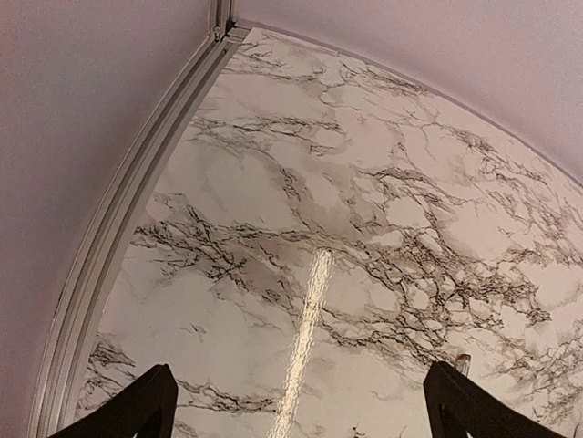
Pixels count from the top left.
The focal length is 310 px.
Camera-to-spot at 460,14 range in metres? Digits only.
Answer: 0.330
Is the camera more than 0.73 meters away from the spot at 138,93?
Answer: no
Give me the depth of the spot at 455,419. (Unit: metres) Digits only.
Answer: 0.072
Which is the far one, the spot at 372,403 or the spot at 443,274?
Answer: spot at 443,274
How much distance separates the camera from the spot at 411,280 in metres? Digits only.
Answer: 0.307
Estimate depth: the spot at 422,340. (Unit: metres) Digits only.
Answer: 0.285
